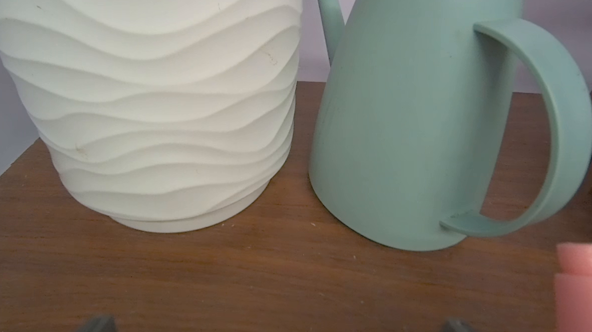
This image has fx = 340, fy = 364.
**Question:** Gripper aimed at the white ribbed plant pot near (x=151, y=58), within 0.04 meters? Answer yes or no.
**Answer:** no

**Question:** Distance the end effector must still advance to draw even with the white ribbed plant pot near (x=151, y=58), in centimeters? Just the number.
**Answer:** 10.6

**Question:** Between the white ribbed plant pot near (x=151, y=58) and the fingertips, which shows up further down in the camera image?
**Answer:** the fingertips

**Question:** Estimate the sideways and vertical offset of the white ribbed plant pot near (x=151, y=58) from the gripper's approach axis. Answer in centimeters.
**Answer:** left 6.2, up 4.2

